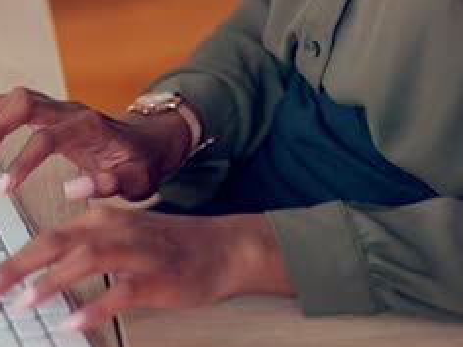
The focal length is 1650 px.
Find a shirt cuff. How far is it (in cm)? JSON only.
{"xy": [324, 259], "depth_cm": 142.4}
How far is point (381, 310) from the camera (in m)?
1.438
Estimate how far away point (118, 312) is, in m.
1.381
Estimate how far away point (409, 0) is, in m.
1.531
